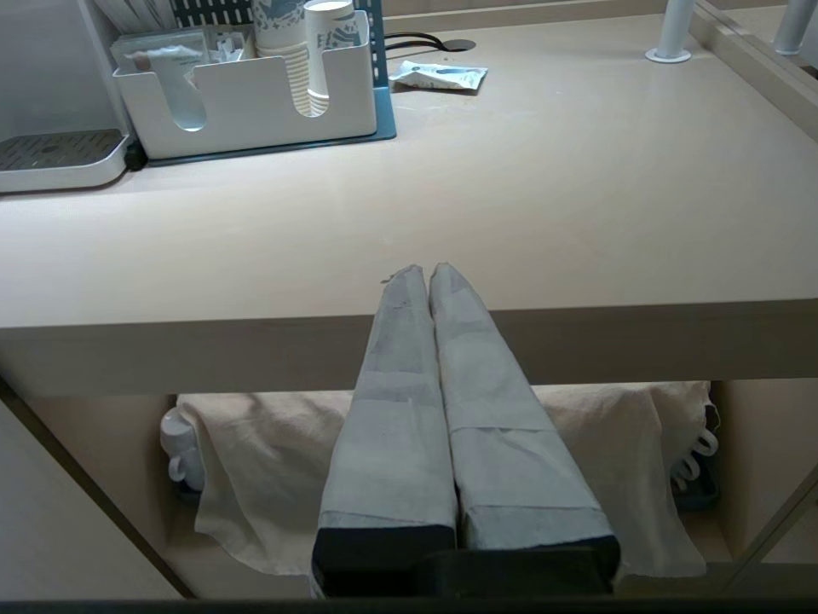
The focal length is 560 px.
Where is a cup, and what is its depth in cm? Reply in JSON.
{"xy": [331, 28], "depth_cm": 59.4}
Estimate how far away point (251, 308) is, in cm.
46.1
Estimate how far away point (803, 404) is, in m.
0.60
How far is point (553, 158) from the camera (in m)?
0.60
